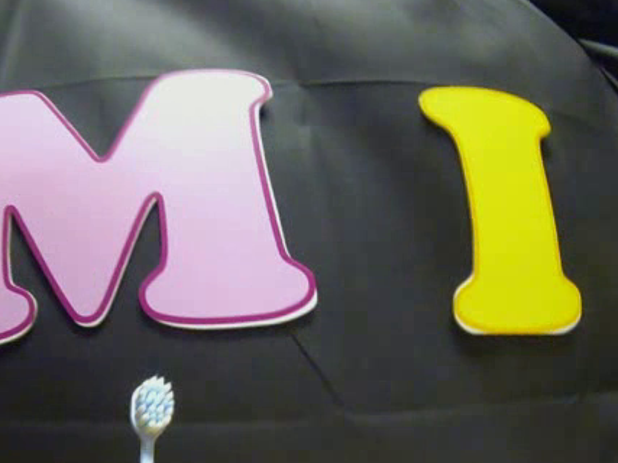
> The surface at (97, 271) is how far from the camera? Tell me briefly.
Roughly 0.369 m from the viewpoint.
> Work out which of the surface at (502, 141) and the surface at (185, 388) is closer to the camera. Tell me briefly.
It's the surface at (185, 388).
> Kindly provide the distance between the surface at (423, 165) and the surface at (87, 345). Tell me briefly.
About 0.386 m apart.
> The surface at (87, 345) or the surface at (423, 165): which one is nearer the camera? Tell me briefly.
The surface at (87, 345) is nearer.
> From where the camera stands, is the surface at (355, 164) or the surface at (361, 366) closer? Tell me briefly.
The surface at (361, 366) is in front.
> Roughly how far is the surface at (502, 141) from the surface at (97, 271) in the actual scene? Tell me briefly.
Somewhere around 0.480 m.
